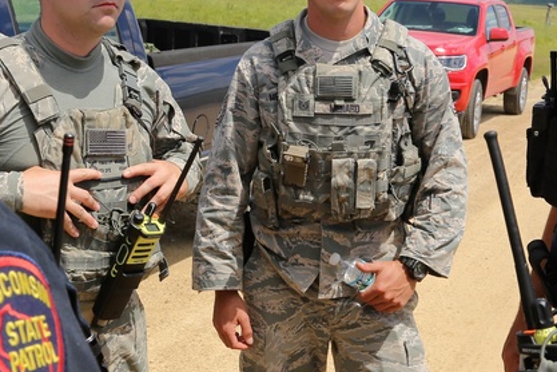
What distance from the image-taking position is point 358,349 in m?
3.20

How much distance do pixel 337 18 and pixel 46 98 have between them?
114 centimetres

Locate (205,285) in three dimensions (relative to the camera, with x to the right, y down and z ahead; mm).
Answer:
(-282, 374, 3241)

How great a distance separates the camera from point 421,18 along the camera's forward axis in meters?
12.0

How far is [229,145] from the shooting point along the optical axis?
3.28 meters

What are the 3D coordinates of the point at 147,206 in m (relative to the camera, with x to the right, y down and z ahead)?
(-0.48, 0.07, 3.06)

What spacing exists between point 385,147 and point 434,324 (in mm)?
2676

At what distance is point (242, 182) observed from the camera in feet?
10.8

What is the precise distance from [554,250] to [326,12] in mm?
1191

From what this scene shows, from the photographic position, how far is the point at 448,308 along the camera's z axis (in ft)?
19.0

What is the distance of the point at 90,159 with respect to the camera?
118 inches

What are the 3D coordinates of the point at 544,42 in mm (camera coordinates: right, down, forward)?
(9545, -5206, 30699)

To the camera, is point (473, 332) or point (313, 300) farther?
point (473, 332)

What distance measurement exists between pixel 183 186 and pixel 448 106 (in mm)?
1067

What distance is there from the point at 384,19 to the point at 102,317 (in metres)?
1.59

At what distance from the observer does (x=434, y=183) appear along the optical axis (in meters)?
3.23

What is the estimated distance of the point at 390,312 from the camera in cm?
317

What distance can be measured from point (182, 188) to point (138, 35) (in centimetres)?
157

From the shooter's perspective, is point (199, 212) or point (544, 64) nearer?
point (199, 212)

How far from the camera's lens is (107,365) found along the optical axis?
3.08 metres

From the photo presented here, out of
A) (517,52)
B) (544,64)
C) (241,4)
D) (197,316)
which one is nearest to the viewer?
(197,316)

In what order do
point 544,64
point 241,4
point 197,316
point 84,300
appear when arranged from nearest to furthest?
point 84,300 < point 197,316 < point 544,64 < point 241,4

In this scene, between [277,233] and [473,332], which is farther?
[473,332]
